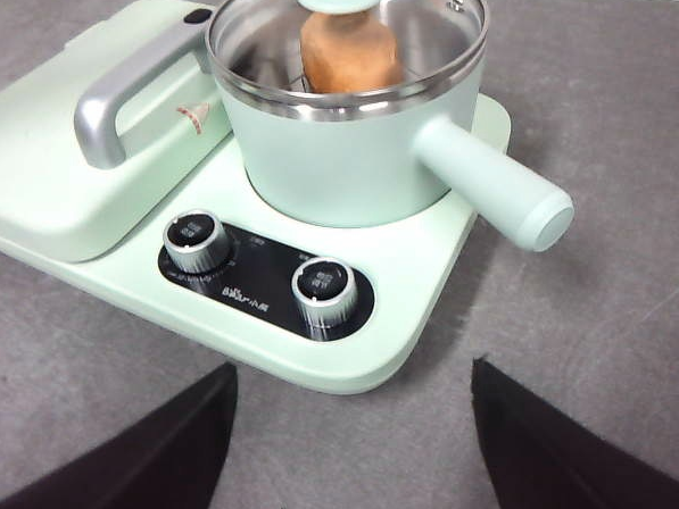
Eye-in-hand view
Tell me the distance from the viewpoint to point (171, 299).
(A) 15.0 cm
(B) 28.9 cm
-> (B) 28.9 cm
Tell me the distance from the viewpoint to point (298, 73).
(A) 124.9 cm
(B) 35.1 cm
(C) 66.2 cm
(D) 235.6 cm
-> (B) 35.1 cm
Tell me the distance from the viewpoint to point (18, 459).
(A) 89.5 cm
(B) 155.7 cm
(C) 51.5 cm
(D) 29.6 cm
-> (D) 29.6 cm
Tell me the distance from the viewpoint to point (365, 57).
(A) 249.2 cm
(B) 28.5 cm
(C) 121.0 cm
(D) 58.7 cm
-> (B) 28.5 cm
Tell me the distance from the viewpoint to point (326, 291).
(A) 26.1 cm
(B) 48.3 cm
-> (A) 26.1 cm
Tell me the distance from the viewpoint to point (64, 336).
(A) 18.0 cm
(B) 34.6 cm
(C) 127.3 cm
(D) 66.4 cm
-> (B) 34.6 cm
